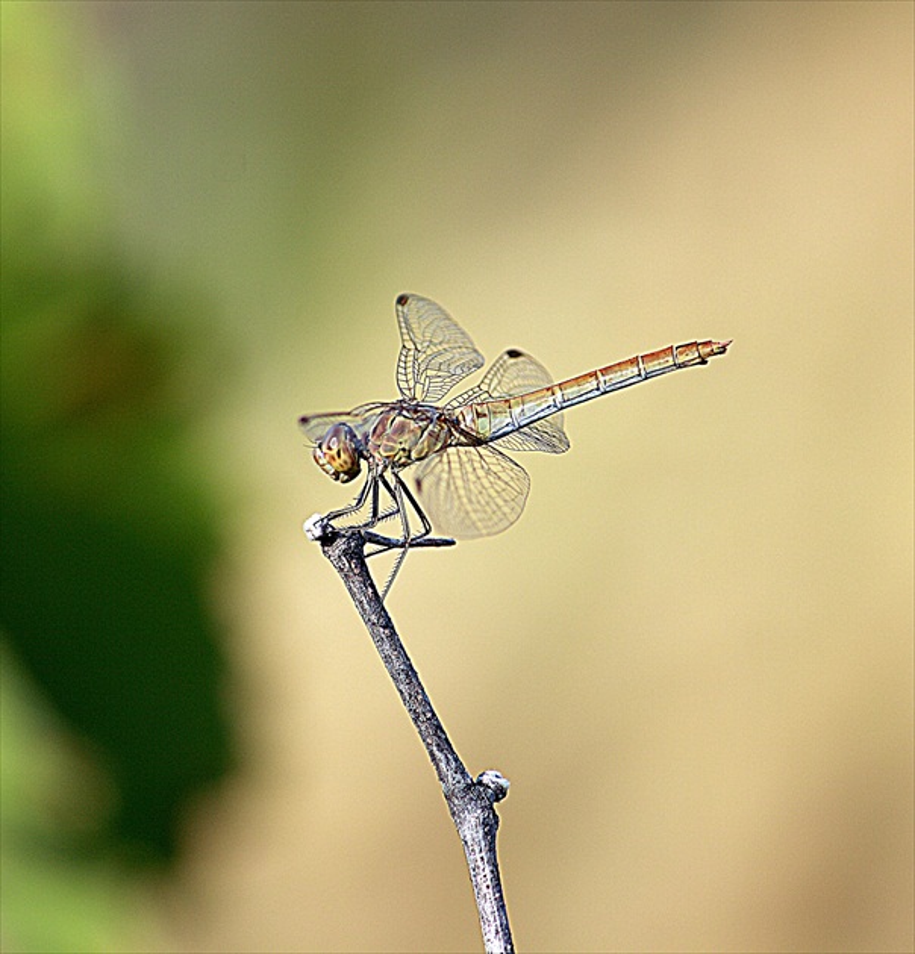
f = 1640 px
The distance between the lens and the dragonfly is 14 centimeters.
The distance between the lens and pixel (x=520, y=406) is 15 centimeters.
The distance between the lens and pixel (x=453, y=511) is 13 centimeters.
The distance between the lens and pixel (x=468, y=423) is 14 centimeters.
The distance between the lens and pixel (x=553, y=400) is 15 centimeters.
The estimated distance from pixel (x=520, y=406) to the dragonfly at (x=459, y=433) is 1 centimeter.
